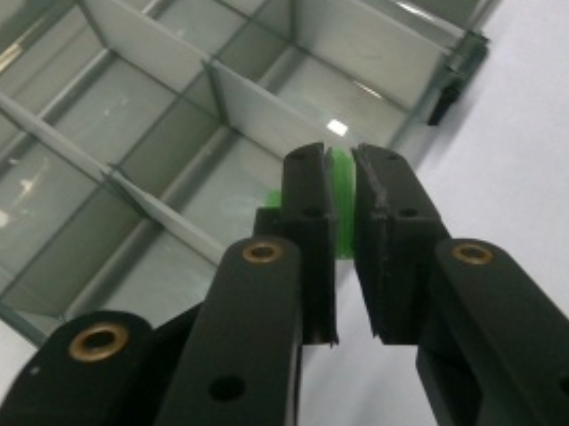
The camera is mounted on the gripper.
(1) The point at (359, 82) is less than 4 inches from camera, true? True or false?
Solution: false
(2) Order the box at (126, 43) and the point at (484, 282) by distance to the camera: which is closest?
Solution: the point at (484, 282)
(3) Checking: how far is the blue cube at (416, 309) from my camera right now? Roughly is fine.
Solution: The camera can't see the blue cube from here.
